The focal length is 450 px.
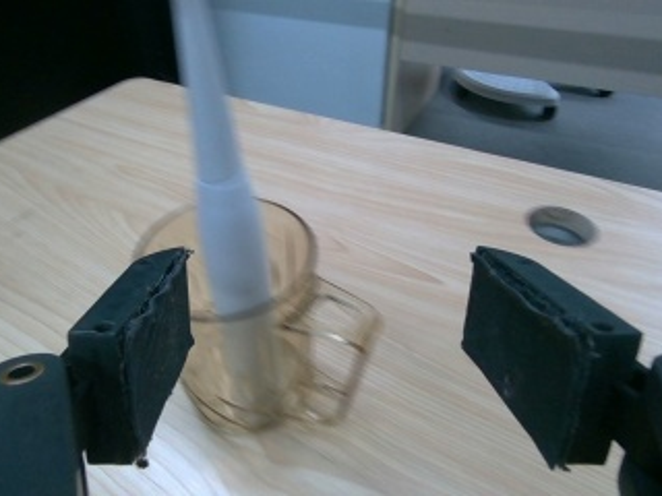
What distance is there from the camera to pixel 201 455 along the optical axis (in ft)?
0.733

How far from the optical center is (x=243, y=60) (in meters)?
1.569

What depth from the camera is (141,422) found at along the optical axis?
0.069m

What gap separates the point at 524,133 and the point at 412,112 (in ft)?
1.279

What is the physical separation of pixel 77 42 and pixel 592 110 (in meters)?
1.792

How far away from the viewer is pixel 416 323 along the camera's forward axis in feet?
0.953

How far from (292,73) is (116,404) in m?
1.578

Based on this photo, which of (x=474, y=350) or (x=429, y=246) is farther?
(x=429, y=246)

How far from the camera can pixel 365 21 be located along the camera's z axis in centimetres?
132.1

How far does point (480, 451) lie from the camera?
0.757 ft

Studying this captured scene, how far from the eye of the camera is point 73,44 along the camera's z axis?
4.183 ft

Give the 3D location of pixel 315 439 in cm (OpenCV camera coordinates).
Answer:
(-0.8, 9.9, 23.2)

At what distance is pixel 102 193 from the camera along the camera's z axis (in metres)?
0.395

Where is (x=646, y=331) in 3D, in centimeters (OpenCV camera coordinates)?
(19.0, 5.1, 28.9)

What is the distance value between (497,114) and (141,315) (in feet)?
6.063

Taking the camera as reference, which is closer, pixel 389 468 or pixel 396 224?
pixel 389 468

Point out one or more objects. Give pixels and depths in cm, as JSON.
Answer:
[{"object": "mug", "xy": [267, 311], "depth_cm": 17.5}]

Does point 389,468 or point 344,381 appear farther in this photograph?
point 344,381
